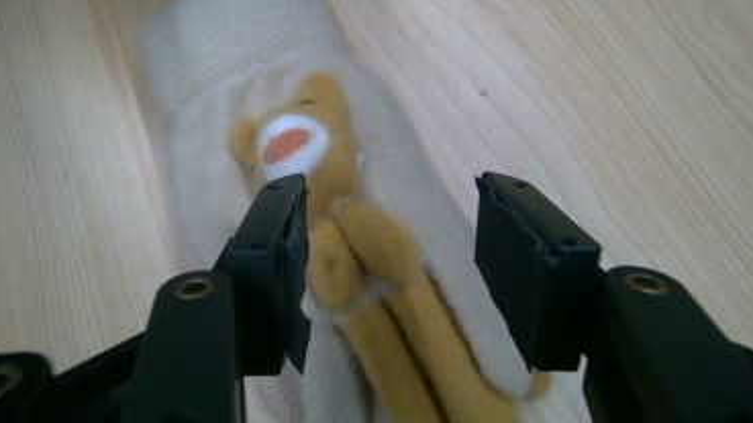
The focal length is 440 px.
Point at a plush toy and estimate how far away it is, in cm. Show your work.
Pixel: (370, 283)
Edge pixels: (319, 297), (418, 243)
Apparent span = sqrt((418 - 319)^2 + (297 - 243)^2) = 113 px
Physical span: about 3.5 cm
Distance from the camera = focal length * physical span / apparent span = 440 * 3.5 / 113 = 13.6 cm
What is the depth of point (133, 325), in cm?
16.6
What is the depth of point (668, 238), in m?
0.179
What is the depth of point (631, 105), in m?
0.197
